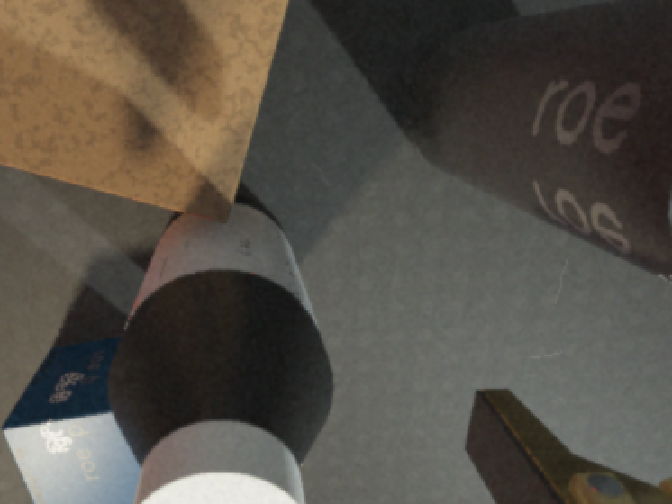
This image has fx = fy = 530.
Question: Say which is nearer to the lens: the box near (x=137, y=22) or the can near (x=656, y=132). Tell me briefly.
Answer: Closer: the can

Question: Depth check: which is nearer the camera, the point at (x=235, y=260) or the bottle near (x=220, y=389)? Answer in a sentence.
Answer: The closer one is the bottle near (x=220, y=389).

Question: is the point at (x=440, y=186) behind the point at (x=564, y=355) depth-wise
True or false?
Answer: False.

Question: Compute the depth difference, the point at (x=413, y=319) minus the point at (x=150, y=130). Tell me briefly.
Answer: Estimated 3.9 in.

Question: Please determine how far apart the box near (x=137, y=22) and the bottle near (x=220, y=389) are. Tell me briefly.
Answer: Around 3.7 in, point to point.

